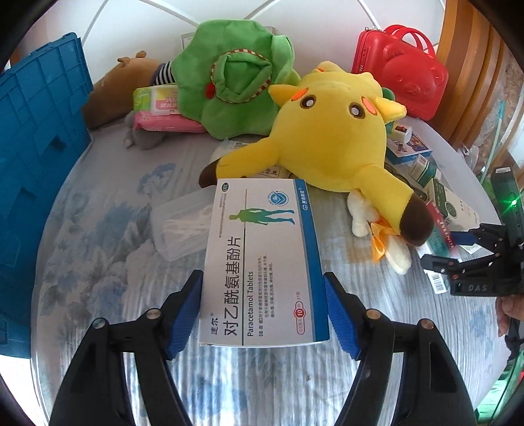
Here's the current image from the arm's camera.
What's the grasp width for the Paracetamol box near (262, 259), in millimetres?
77 millimetres.

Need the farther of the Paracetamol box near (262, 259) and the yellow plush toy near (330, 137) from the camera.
The yellow plush toy.

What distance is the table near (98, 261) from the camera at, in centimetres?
20.1 centimetres.

